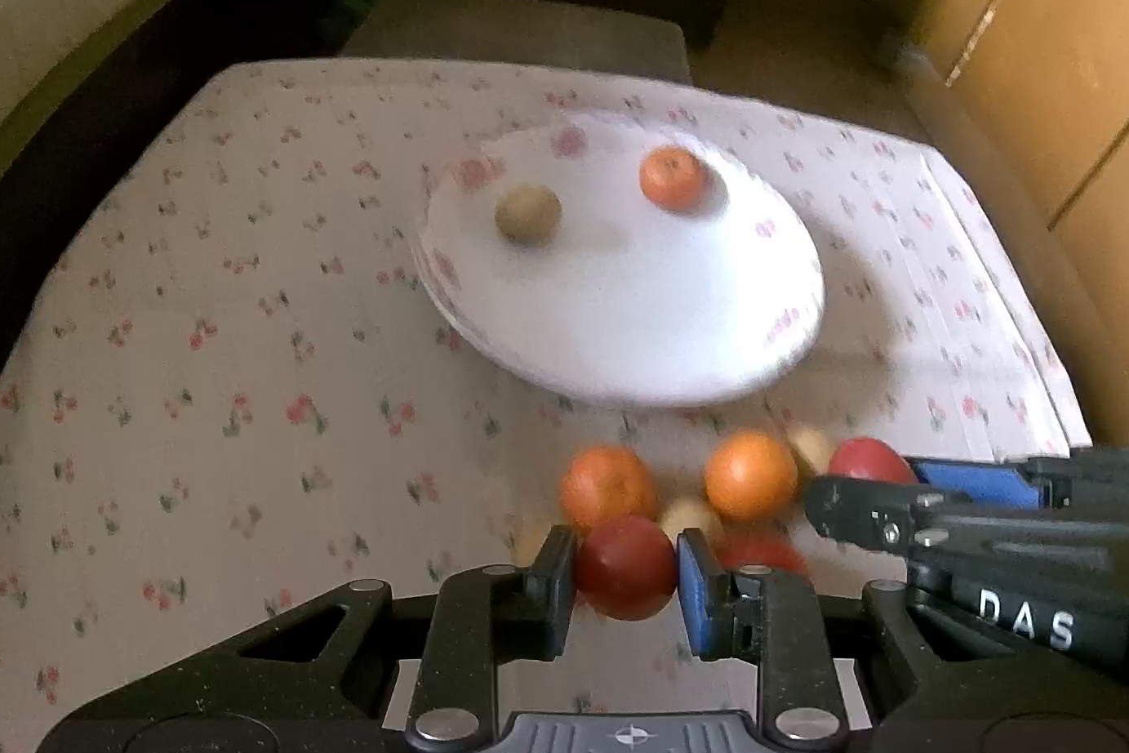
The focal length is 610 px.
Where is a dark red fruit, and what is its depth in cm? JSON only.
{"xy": [627, 568], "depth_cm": 13.8}
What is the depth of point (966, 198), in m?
0.409
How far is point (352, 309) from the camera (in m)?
0.246
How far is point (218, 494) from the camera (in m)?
0.189
